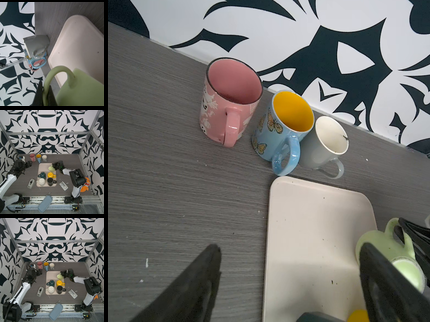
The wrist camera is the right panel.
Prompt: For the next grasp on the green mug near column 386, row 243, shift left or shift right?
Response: right

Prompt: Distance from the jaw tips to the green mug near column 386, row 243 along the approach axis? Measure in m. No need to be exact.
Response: about 0.15 m

